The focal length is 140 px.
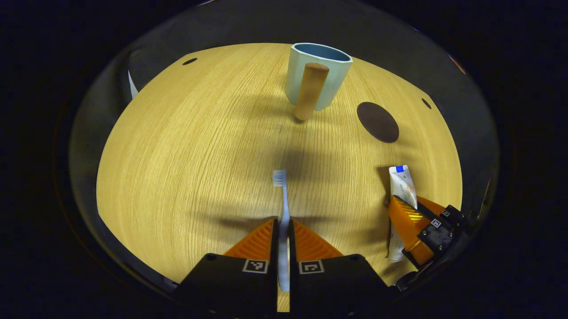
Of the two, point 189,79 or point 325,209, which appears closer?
point 325,209

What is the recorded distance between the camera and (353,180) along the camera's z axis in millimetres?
174

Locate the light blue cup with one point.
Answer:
(318, 73)

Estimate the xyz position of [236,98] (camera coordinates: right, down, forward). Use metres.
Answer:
(-0.076, -0.122, 0.205)

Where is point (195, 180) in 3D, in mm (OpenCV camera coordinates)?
(-115, 25, 161)

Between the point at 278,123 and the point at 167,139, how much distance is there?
0.188m

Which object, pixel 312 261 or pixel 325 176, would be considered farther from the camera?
pixel 325 176

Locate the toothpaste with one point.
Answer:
[401,184]

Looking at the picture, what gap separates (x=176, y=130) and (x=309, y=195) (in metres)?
0.236

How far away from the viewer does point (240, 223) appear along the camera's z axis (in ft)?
0.491

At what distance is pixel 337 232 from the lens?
0.152m

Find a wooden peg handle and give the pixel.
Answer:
[310,91]

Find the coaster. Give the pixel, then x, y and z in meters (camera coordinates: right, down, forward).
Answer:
[377,122], at (0.177, -0.086, 0.211)

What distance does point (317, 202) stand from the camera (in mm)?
163

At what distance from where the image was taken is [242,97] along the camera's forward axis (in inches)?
8.09

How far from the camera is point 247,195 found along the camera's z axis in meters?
0.161

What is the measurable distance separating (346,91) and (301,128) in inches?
5.87

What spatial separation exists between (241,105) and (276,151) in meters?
0.106

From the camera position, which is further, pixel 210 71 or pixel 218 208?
pixel 210 71

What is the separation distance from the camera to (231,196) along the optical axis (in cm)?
15.8

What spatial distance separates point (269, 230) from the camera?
4.70 inches

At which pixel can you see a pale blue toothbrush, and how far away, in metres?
(285, 212), 0.154 metres

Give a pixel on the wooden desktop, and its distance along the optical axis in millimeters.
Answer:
(186,146), 174 millimeters
